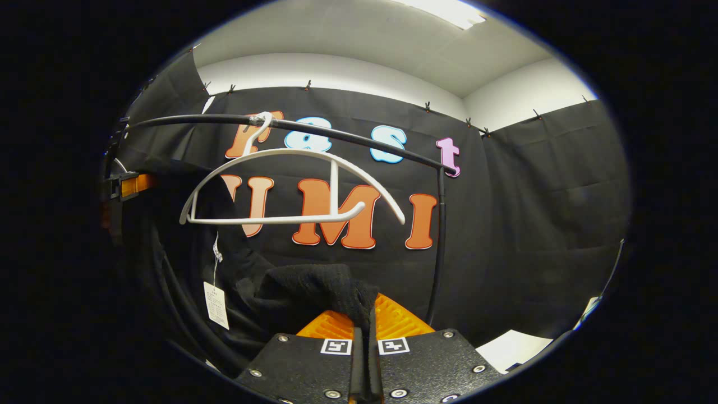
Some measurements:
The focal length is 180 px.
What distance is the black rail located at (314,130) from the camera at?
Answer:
Approximately 27.3 cm.
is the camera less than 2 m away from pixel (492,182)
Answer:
Yes.
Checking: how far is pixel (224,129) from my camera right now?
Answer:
Approximately 69.3 cm.
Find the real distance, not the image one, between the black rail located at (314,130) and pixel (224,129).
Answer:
Approximately 86.1 cm.
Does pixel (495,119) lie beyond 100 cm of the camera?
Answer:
Yes.
